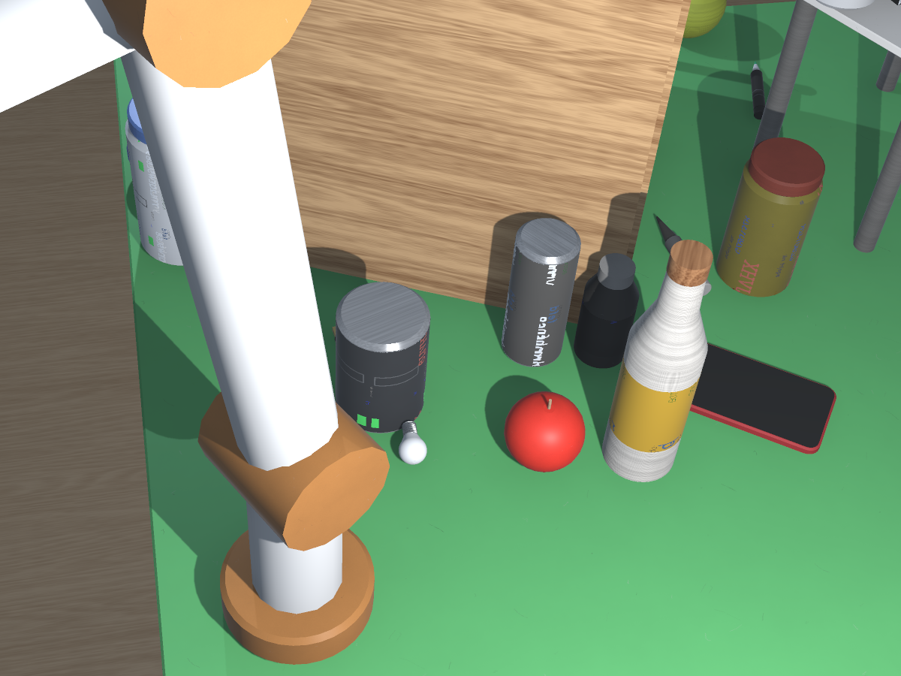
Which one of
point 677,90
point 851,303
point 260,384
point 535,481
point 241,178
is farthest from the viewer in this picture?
point 677,90

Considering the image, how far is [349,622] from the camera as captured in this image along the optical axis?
1003 millimetres

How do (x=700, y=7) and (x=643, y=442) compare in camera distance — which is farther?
(x=700, y=7)

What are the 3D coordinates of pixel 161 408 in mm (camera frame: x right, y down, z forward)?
(-239, 58, 1160)

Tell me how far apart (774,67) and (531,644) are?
767 mm

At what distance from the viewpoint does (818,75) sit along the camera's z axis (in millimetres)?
1518

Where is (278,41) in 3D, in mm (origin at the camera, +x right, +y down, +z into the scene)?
(-74, -127, 602)

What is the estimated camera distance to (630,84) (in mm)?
1053

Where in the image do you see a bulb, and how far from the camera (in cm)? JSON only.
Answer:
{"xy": [411, 445], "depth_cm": 112.4}

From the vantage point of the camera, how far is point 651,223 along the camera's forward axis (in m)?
1.346

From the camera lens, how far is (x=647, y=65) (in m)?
1.037

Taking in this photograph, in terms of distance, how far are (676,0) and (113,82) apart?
2.065m

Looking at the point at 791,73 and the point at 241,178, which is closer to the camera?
the point at 241,178

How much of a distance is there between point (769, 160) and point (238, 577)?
0.566m

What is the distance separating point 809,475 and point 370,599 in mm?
387

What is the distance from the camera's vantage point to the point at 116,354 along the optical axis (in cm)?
238.1

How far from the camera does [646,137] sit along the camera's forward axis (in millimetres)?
1086

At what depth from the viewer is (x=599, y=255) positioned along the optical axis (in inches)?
46.71

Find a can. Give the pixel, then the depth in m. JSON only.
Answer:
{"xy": [381, 355], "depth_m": 1.080}
